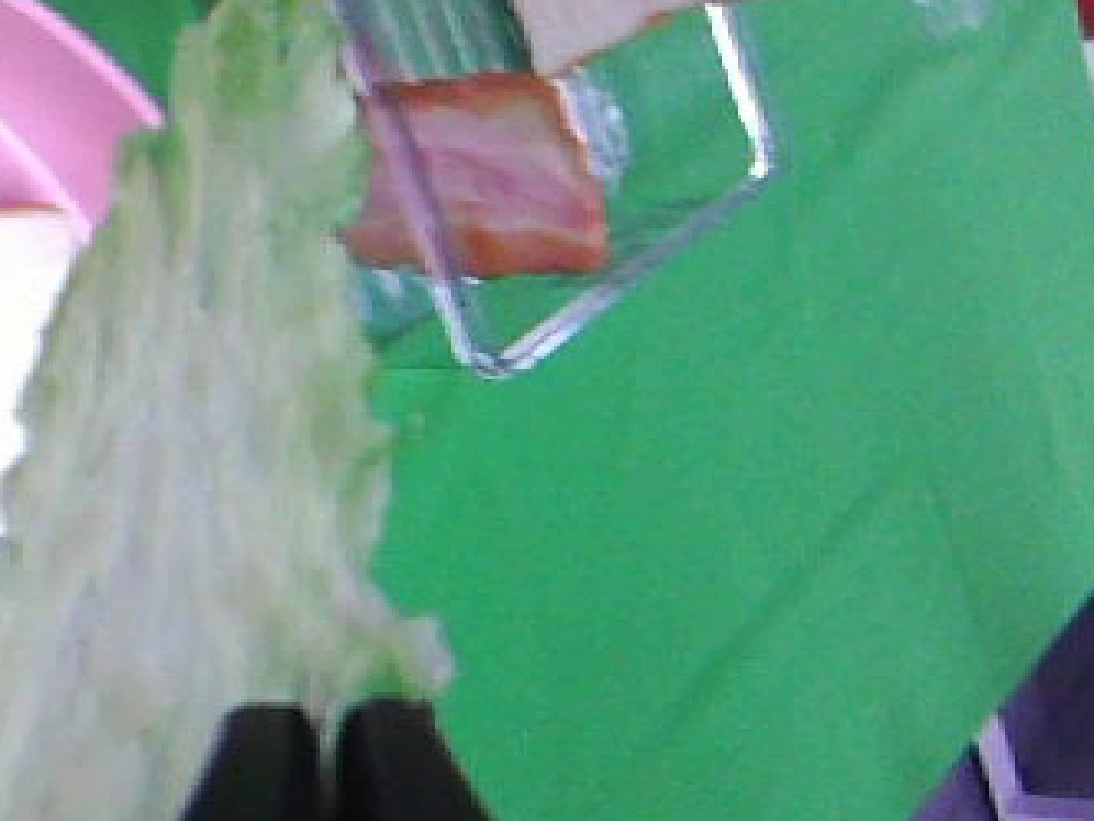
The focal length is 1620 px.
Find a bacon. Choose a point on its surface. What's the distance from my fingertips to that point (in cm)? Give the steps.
Where the fingertips would meet: pixel (312, 820), depth ≈ 12.1 cm
Bacon: pixel (505, 159), depth ≈ 32.2 cm
Forward = object depth − fingertip depth = 32.2 − 12.1 = 20.1 cm
Right of the fingertips ≈ 3.8 cm
Down from the fingertips ≈ -7.8 cm
Distance = √(forward² + right² + down²) = √(20.1² + 3.8² + (-7.8)²) = 21.9 cm
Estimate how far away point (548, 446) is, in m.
0.438
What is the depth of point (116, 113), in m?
0.316
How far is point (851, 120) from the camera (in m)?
0.557
